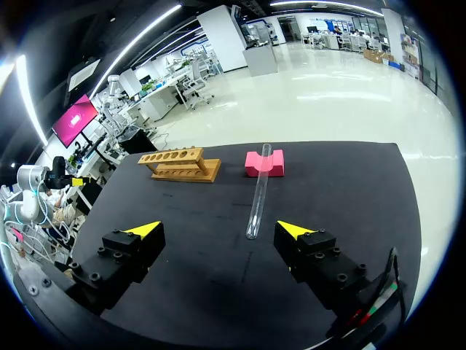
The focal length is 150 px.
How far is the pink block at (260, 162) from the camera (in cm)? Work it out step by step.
Actual size ~ 7.8 cm
Opposite edges: (245, 163), (283, 162)
Size in pixels = sqrt((283 - 245)**2 + (163 - 162)**2) = 38 px
Depth = focal length * actual size / size in pixels = 150 * 7.8 / 38 = 30.8 cm
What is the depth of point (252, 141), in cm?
168.0
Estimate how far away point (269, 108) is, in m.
2.014
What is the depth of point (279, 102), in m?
2.028
